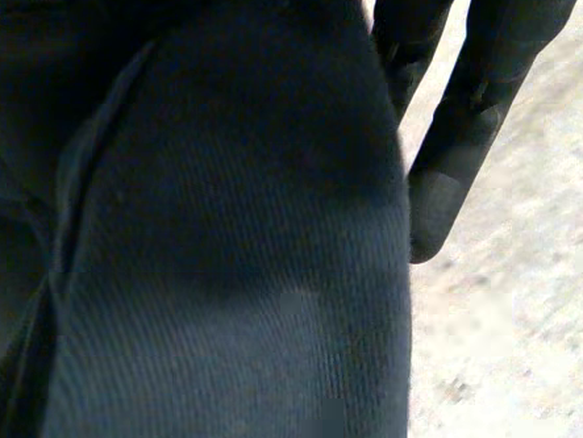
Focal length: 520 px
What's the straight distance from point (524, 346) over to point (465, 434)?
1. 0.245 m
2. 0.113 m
2
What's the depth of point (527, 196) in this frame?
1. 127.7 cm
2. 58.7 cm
2
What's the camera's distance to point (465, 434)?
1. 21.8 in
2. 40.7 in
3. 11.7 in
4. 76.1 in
1
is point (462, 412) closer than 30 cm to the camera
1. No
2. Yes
1
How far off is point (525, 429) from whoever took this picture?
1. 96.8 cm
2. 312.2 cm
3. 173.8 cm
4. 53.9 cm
4
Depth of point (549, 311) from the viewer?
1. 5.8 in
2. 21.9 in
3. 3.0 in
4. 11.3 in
2
